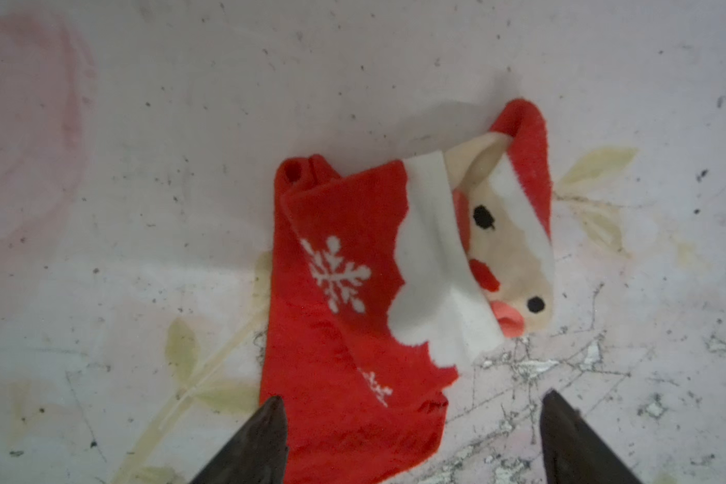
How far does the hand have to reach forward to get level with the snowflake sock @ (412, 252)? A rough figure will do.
~30 mm.
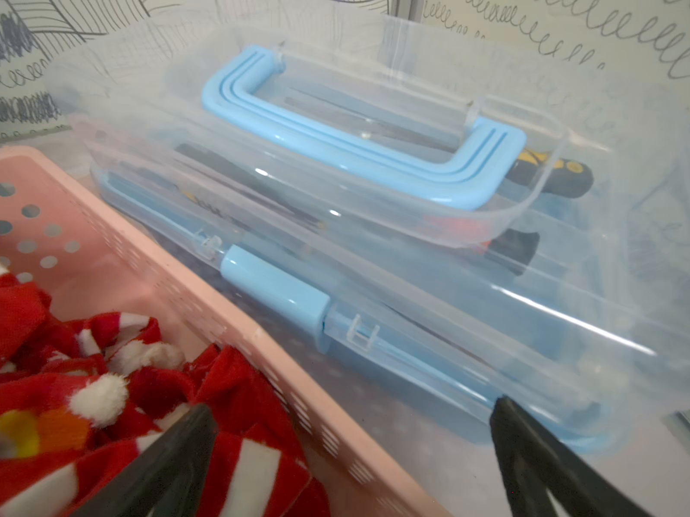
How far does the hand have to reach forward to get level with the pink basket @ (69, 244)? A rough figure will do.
~99 mm.
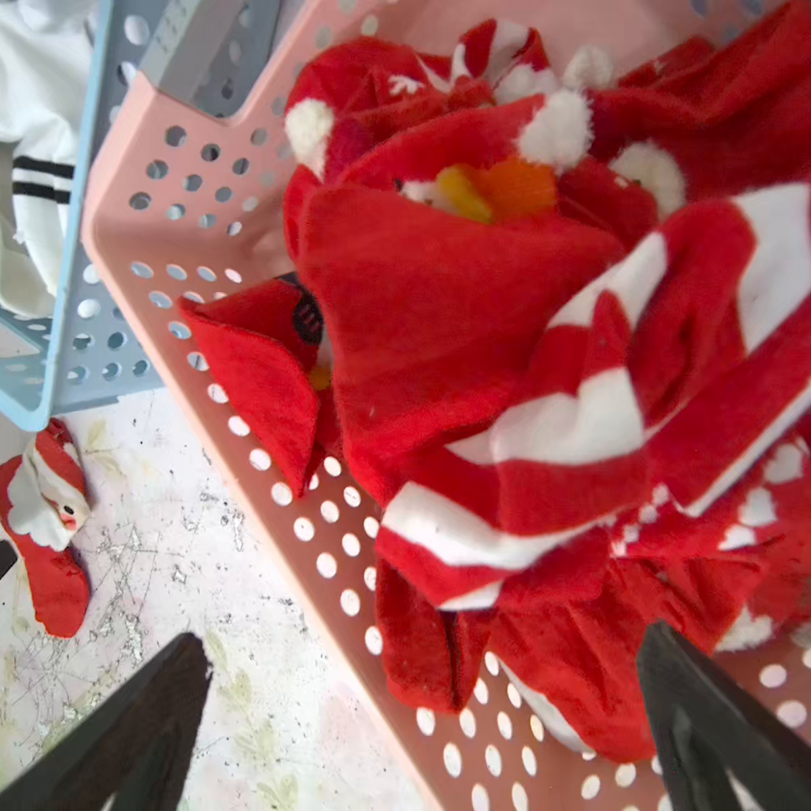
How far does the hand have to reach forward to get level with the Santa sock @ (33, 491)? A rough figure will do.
~203 mm.
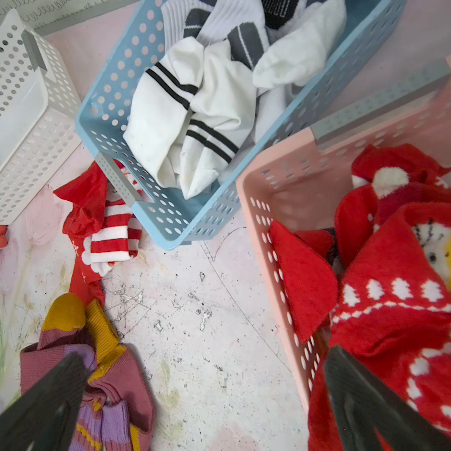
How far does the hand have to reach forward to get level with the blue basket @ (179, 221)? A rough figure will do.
~187 mm.
